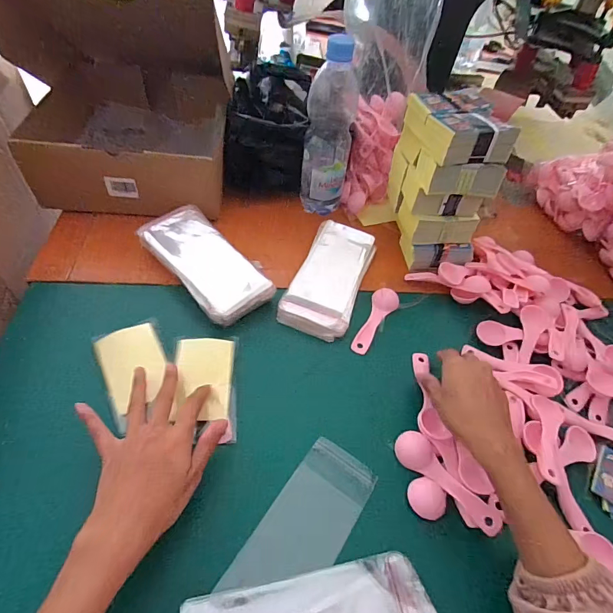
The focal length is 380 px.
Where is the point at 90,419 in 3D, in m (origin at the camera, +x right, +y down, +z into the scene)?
(-0.193, 0.101, 0.340)

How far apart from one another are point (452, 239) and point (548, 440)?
281 mm

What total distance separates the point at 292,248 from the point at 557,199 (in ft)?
1.570

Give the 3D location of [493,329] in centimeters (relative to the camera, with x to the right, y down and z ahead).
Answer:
(24.0, 2.9, 49.0)

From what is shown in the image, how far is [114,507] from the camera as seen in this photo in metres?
0.282

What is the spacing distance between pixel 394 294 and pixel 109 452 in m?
0.369

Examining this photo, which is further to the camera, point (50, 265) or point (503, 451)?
point (50, 265)

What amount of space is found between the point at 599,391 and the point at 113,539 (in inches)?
20.39

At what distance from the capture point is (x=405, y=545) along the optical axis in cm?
34.1

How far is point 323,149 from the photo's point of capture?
1.734 ft

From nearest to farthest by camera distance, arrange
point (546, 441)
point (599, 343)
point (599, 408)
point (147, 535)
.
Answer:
1. point (147, 535)
2. point (546, 441)
3. point (599, 408)
4. point (599, 343)

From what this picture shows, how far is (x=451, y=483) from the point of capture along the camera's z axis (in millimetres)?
366

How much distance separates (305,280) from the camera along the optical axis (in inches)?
19.75

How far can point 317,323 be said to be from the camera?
1.527ft

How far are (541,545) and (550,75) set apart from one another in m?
0.972

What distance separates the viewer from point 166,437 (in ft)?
1.064

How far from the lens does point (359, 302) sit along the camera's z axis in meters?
0.510

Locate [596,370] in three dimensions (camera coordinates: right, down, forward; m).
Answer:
(0.351, 0.077, 0.460)

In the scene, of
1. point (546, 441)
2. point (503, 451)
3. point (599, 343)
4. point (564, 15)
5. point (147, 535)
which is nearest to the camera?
point (147, 535)

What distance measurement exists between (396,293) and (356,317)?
7.2cm

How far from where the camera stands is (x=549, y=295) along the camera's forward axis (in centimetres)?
54.0

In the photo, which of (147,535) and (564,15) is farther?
(564,15)

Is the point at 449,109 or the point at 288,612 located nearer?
the point at 288,612
